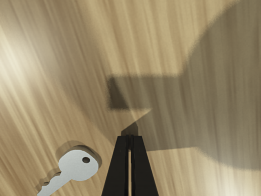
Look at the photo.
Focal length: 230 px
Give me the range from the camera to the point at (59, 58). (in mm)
97 millimetres
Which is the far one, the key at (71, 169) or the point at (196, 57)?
The key at (71, 169)
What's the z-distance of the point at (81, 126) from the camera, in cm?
11.1 centimetres
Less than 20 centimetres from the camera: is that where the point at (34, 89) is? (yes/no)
Yes
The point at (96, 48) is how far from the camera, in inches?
3.7 inches
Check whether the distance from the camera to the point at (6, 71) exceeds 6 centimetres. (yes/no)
Yes
